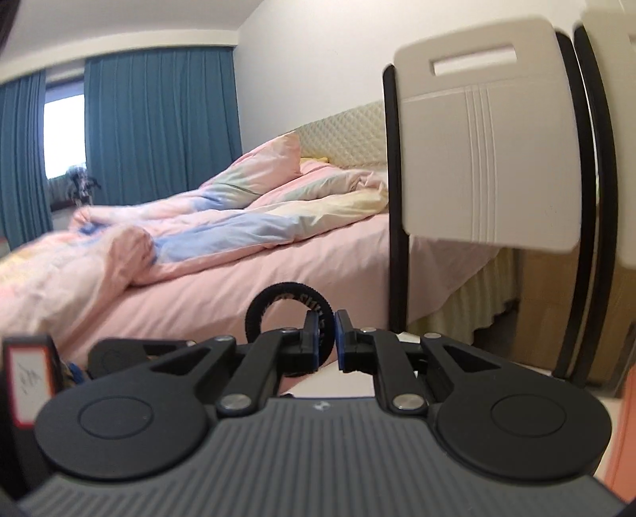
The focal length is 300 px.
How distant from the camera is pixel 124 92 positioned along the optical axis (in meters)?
2.152

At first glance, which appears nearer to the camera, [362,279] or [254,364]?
[254,364]

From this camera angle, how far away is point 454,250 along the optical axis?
68.1 centimetres

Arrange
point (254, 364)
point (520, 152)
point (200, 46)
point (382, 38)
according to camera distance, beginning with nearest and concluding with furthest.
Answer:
point (254, 364) → point (520, 152) → point (382, 38) → point (200, 46)

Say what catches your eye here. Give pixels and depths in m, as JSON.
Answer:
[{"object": "duvet", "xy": [223, 222], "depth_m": 0.544}]

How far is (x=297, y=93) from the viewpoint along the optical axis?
2053 mm

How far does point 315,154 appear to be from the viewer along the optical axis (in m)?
1.834

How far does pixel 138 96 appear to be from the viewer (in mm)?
2263

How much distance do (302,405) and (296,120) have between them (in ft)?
7.582

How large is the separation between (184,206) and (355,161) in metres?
0.960

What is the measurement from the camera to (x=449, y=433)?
0.151 feet

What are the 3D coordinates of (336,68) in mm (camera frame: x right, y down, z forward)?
(87, -1157, 1674)

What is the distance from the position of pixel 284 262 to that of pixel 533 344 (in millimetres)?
813

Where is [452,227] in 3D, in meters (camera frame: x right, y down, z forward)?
(0.195, -0.029, 0.416)

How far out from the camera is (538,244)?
0.315 metres

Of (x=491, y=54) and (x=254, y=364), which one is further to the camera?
(x=491, y=54)

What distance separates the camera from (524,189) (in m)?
0.320

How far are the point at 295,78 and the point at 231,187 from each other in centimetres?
149.0
